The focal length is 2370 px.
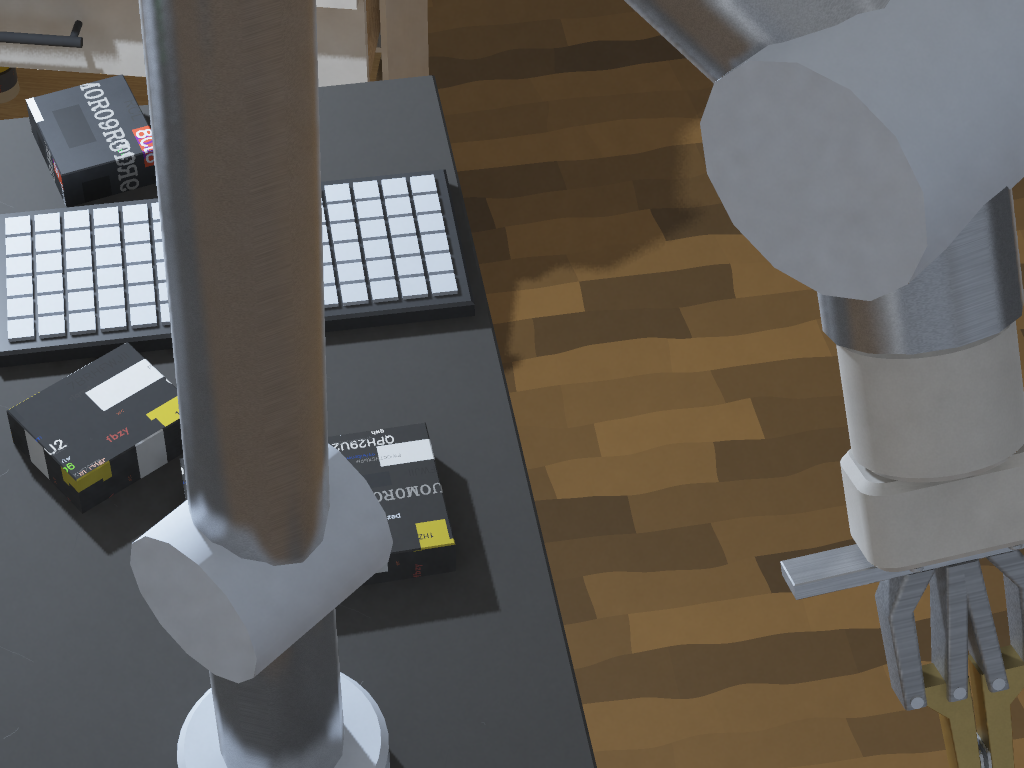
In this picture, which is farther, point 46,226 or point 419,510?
point 46,226

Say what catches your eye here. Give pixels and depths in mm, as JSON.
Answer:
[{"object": "box", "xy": [100, 427], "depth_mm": 1403}]

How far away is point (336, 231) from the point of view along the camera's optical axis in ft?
5.051

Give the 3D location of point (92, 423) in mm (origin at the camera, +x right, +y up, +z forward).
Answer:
(-249, -23, 1405)

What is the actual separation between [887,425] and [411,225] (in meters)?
0.813

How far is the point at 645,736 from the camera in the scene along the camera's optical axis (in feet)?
7.872

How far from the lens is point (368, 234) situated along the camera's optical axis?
1538mm

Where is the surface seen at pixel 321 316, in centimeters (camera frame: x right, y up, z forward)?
(-8.1, 2.9, 100.2)

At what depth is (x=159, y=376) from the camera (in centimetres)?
143.1

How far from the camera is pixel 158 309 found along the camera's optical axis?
4.900 ft

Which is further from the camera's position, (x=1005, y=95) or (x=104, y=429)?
(x=104, y=429)

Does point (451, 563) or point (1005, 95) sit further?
point (451, 563)

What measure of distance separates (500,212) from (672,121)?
28.1 centimetres

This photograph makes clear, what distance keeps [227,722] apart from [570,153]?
6.178ft

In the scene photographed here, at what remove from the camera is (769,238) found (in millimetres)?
750

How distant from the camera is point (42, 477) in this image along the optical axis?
141.6 centimetres

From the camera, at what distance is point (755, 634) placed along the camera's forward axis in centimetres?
248.9

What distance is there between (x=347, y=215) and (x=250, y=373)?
0.573 m
